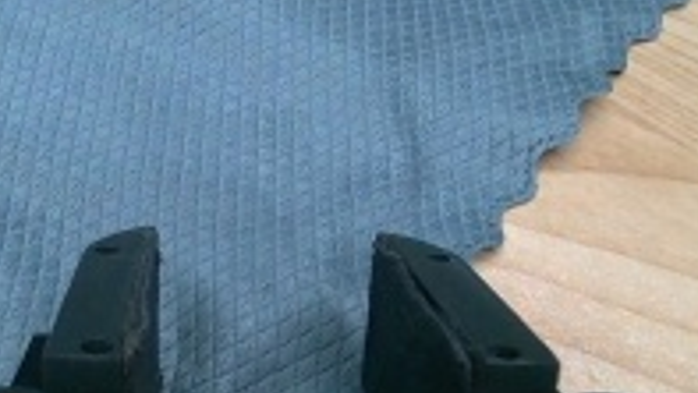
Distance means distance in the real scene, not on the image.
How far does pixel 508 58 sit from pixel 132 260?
9.6cm

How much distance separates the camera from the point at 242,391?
0.350 feet

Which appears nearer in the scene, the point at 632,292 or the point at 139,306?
the point at 139,306

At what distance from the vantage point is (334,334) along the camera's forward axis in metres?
0.113

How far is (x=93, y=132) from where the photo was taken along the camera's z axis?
0.128 m

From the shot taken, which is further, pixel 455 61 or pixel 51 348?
pixel 455 61

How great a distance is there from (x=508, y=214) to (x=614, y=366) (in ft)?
0.096

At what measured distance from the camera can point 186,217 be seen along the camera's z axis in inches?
4.81

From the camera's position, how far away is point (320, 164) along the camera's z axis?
13.4 cm

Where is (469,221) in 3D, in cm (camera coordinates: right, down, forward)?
(1.9, 0.4, 13.2)

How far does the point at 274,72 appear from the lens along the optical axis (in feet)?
0.474

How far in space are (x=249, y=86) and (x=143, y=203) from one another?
1.26 inches

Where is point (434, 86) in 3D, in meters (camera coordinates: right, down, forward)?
(0.015, -0.020, 0.149)

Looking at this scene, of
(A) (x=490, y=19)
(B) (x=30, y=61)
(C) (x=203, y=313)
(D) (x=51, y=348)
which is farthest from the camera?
(A) (x=490, y=19)

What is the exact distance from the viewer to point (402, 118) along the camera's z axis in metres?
0.143

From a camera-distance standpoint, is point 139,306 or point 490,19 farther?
point 490,19

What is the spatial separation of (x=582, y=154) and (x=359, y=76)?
0.041 meters

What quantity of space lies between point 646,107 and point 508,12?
3.2 cm

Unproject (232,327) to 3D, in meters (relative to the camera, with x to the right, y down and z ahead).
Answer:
(-0.017, 0.019, 0.112)

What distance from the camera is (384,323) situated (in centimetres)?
9.1

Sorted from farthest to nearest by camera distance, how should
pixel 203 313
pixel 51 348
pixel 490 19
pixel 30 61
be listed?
pixel 490 19 → pixel 30 61 → pixel 203 313 → pixel 51 348

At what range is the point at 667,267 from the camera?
134 millimetres

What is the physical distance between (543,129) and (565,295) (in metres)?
0.034
